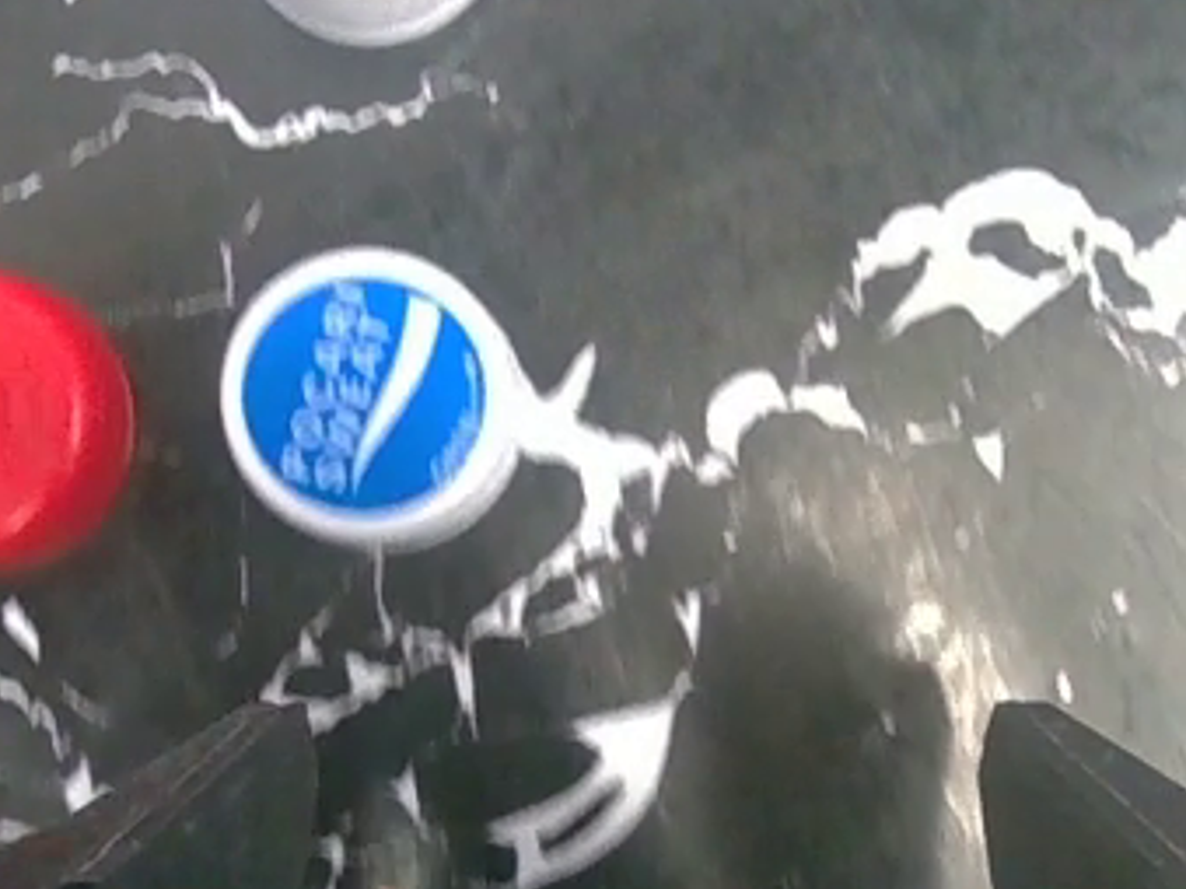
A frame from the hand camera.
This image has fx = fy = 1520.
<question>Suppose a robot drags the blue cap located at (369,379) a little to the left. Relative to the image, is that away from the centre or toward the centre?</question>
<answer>away from the centre</answer>
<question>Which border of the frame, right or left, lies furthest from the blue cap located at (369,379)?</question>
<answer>right</answer>
